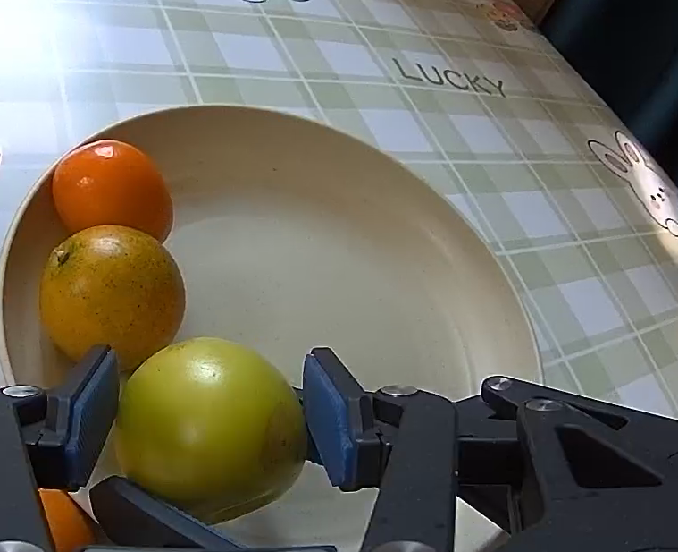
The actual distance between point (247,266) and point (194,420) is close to 0.118 metres.
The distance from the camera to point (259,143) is 0.263 metres.
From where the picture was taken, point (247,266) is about 0.243 metres away.
